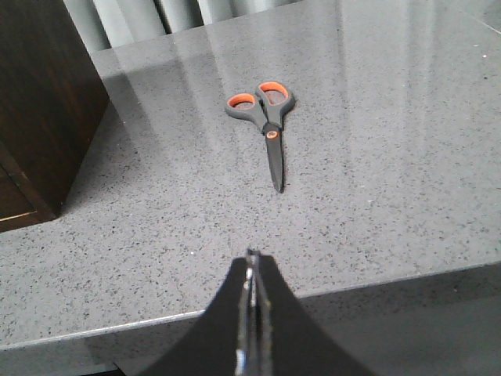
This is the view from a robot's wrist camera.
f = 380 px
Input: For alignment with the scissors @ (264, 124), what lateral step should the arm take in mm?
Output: Right by 16 mm
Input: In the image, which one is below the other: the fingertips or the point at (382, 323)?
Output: The point at (382, 323)
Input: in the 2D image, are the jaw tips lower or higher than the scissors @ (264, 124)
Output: Lower
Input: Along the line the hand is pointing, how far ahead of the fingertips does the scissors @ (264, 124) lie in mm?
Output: 298 mm
